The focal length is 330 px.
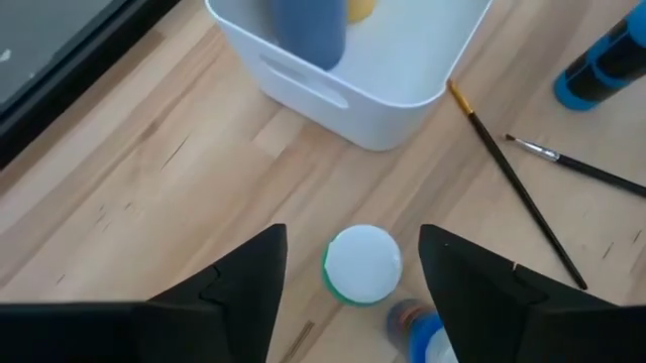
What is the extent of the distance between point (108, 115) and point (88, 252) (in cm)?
10.1

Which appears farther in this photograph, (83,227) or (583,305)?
(83,227)

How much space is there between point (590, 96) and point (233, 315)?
261 mm

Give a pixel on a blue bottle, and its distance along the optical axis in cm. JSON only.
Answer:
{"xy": [429, 334], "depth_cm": 13.0}

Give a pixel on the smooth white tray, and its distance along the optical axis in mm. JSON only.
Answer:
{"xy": [393, 70], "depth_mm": 243}

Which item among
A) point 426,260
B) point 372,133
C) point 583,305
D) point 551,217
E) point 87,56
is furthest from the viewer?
point 87,56

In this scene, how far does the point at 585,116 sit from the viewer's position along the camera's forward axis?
23.1cm

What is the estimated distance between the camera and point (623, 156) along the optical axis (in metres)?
0.222

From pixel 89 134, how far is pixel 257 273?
0.237 meters

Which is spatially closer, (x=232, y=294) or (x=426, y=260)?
(x=232, y=294)

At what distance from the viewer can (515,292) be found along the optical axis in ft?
0.201

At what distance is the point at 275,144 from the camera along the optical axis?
0.233 metres

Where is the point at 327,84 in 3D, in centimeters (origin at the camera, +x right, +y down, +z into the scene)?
(0.1, -4.9, 15.9)

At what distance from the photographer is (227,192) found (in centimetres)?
22.5

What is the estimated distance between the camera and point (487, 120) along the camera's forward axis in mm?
232

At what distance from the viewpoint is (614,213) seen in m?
0.212

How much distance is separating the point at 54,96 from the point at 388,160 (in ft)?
0.807

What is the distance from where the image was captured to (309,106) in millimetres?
207

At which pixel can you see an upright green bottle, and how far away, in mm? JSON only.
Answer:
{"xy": [362, 264], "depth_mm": 114}

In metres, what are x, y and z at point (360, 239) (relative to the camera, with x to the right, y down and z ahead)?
(0.013, 0.020, 0.117)
